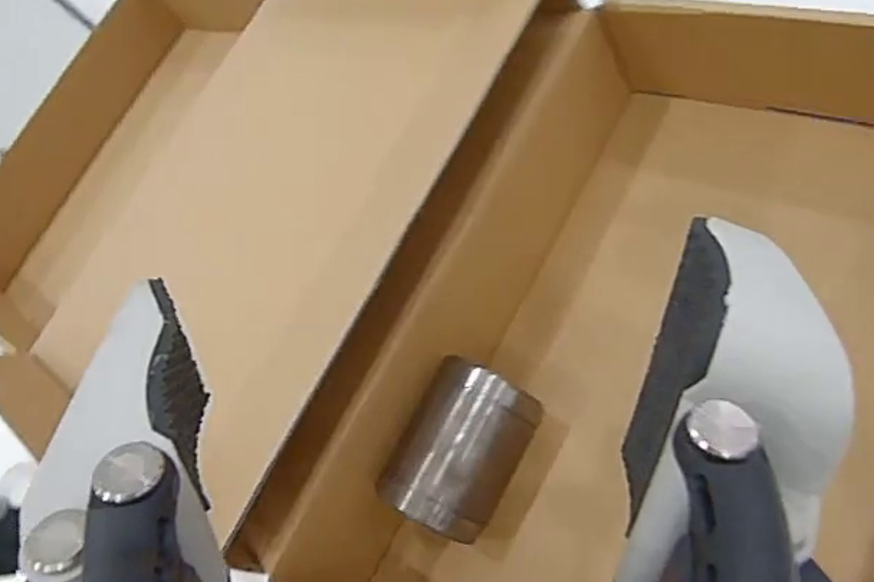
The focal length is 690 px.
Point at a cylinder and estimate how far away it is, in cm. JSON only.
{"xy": [463, 444], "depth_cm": 29.1}
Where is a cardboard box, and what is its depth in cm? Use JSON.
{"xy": [380, 160], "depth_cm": 34.2}
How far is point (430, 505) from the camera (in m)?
0.285
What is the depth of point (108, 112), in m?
0.629
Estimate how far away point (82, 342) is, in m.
0.405
